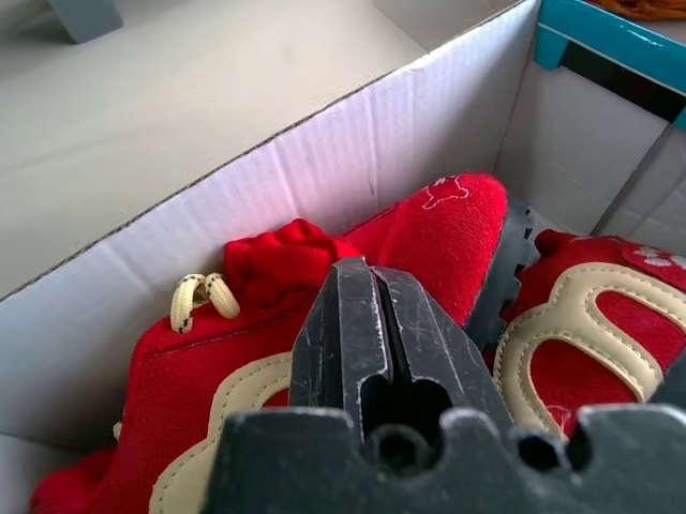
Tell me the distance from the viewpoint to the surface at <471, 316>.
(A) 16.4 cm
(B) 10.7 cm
(B)
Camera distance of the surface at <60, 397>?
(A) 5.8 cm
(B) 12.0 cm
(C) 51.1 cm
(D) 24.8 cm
(B)
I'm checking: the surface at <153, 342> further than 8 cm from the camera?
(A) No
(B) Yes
(B)
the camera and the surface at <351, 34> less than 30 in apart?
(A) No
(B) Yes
(B)
